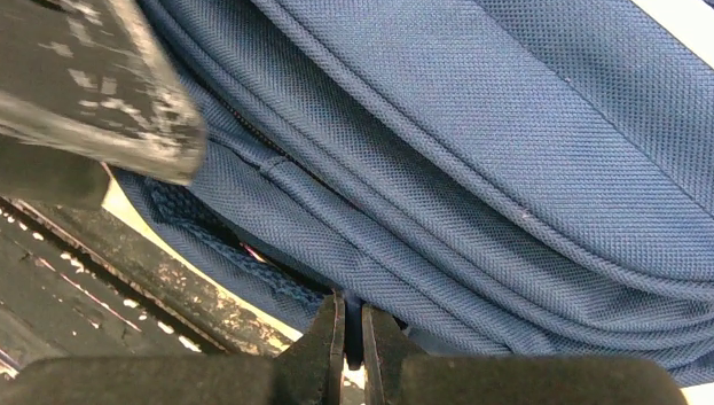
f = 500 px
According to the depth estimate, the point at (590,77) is 12.6 centimetres from the camera.
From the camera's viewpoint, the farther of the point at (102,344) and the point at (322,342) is the point at (102,344).
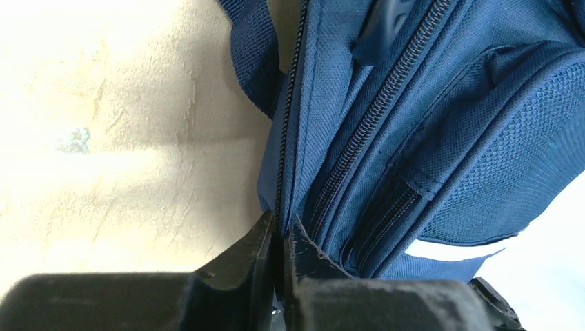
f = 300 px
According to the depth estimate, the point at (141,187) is 16.2 centimetres from the camera.
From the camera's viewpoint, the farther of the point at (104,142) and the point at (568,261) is the point at (568,261).
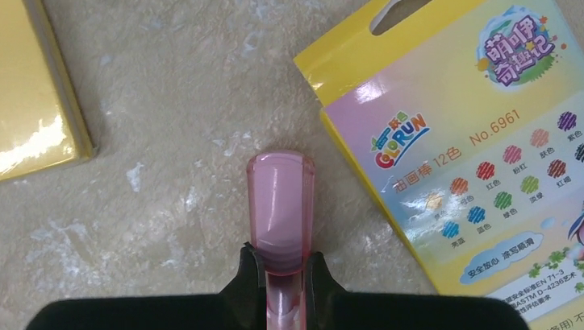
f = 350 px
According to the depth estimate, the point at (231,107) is 14.9 centimetres from the camera.
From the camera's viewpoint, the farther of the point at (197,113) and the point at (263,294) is the point at (197,113).
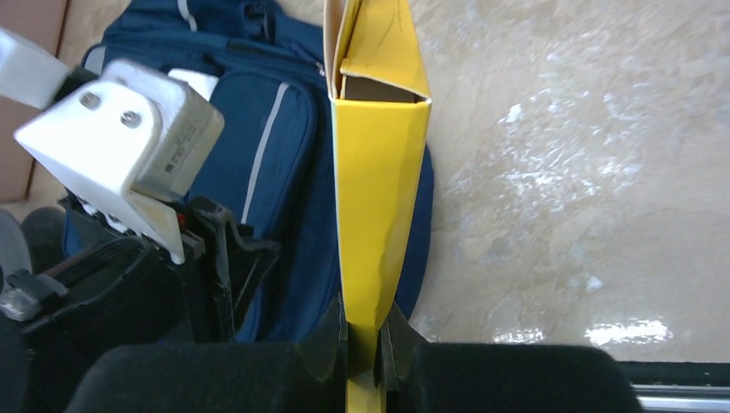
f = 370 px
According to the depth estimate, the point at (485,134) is 31.9 centimetres from the camera.
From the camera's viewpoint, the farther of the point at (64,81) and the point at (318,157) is the point at (318,157).
